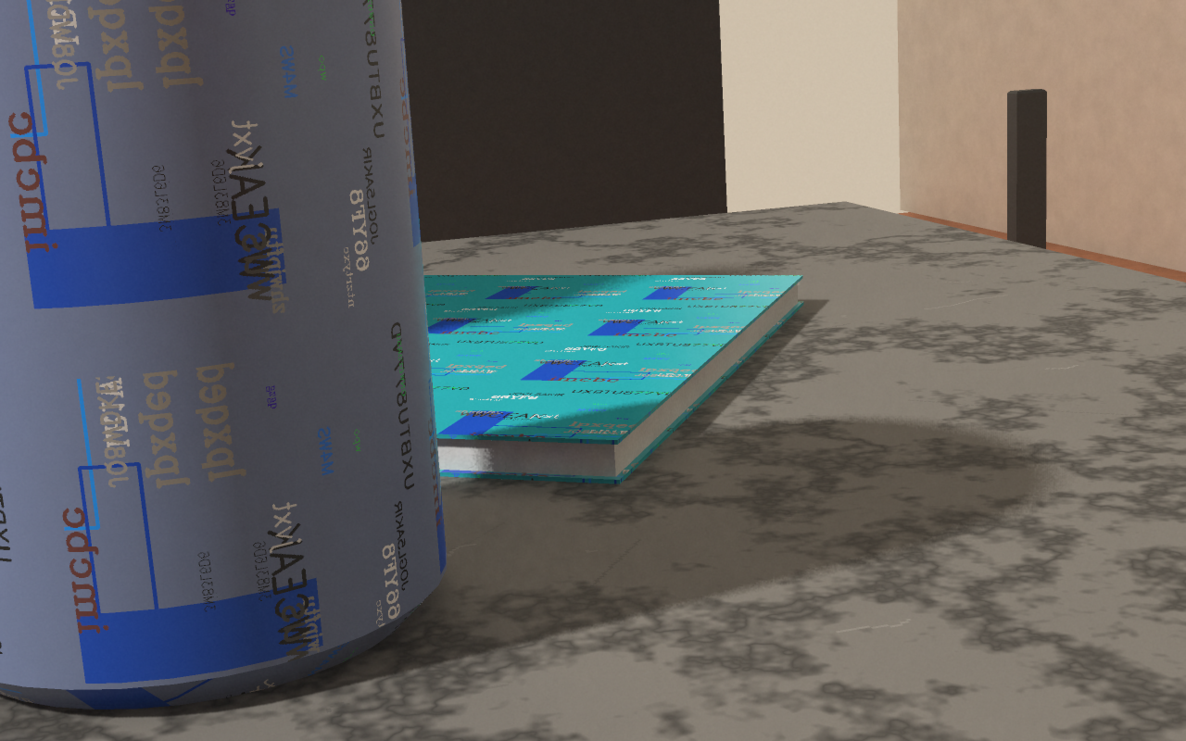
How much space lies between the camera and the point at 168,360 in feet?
0.763

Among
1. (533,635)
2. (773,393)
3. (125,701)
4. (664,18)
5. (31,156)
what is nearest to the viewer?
(31,156)

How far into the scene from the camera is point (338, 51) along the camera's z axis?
241 millimetres

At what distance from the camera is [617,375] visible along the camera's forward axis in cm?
40.6

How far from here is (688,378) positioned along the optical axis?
0.401 meters

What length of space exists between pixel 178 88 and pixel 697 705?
4.56 inches

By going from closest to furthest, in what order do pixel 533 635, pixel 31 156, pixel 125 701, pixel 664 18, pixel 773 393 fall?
pixel 31 156, pixel 125 701, pixel 533 635, pixel 773 393, pixel 664 18

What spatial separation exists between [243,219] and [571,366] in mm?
193

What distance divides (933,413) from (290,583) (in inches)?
7.67

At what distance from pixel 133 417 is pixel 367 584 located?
0.047m

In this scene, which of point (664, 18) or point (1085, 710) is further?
point (664, 18)

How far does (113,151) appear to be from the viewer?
22.5 centimetres

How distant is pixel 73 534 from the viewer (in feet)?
0.777

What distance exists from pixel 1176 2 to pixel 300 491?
13.565 ft

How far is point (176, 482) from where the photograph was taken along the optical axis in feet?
0.775

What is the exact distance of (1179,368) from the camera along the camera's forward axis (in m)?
0.421

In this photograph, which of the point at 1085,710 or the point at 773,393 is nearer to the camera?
the point at 1085,710

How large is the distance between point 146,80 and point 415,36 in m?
0.692

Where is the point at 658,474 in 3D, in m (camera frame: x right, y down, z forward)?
(0.014, 0.023, 0.355)

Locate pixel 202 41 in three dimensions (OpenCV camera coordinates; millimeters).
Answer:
(-55, -46, 226)

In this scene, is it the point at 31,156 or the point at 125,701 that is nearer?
the point at 31,156

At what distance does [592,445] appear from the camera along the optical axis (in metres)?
0.351

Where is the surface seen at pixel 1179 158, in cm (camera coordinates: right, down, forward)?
(147.0, -53.0, 405.0)
